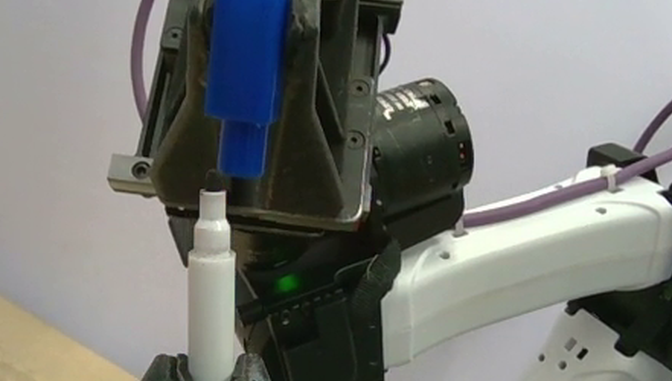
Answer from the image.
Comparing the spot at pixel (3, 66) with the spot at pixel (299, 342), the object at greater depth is the spot at pixel (3, 66).
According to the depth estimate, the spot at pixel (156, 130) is 7.9in from the camera.
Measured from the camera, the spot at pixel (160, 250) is 29.1in away.
